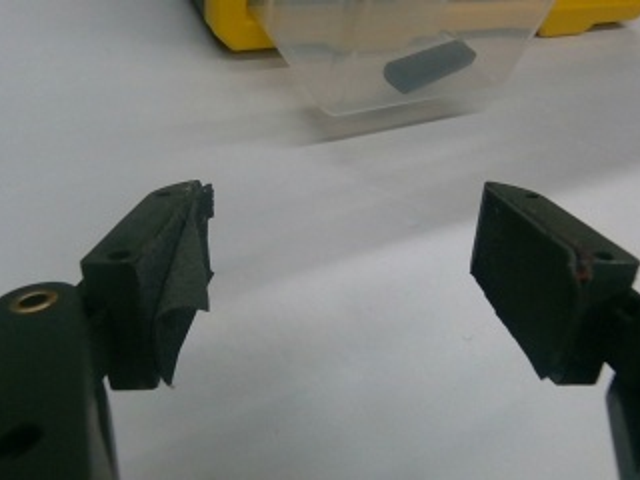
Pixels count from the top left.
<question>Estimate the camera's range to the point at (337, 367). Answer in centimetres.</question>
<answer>14.5</answer>
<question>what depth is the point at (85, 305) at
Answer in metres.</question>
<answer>0.074</answer>
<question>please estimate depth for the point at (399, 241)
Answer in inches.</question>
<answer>7.3</answer>
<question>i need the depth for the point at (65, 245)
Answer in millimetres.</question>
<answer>155</answer>
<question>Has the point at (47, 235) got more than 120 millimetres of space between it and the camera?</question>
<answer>Yes</answer>
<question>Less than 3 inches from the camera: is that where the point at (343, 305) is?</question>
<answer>No</answer>
